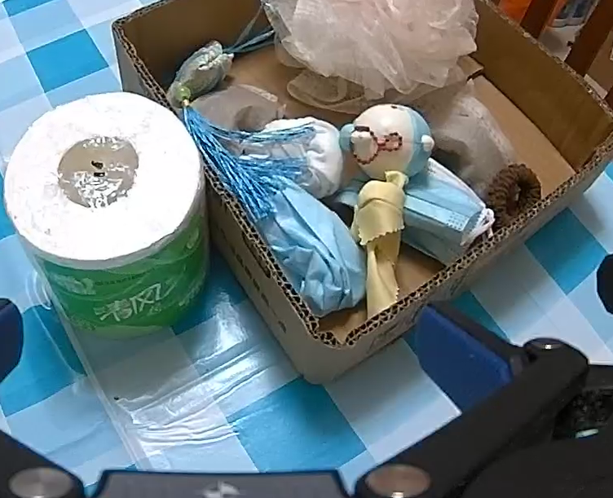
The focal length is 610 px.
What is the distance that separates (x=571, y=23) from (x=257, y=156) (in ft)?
5.21

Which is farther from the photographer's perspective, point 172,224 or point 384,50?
point 384,50

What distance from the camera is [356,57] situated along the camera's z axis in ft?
1.10

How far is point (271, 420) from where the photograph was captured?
318 millimetres

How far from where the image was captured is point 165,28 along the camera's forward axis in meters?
0.38

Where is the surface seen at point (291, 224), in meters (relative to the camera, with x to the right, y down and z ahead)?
(-0.008, -0.013, 0.327)

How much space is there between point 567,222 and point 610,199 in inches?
1.98

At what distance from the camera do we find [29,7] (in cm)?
46.4

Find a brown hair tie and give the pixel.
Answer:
[513,189]

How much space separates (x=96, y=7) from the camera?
1.535 feet

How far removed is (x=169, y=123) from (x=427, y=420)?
0.21m

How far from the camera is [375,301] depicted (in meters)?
0.32

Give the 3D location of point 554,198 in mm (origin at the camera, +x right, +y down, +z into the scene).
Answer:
(140, -24, 323)

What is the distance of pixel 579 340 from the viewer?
0.36 metres

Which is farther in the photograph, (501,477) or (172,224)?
(172,224)

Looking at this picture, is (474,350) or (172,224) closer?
(474,350)

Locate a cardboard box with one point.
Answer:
(553, 95)

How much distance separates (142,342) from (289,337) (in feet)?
0.29

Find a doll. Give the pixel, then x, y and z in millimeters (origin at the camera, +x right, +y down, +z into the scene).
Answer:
(386,140), at (44, -58, 327)

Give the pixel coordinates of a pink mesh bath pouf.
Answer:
(378, 10)

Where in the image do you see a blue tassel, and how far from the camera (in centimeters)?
(235, 160), 33.4 centimeters

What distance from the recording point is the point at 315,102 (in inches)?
15.76
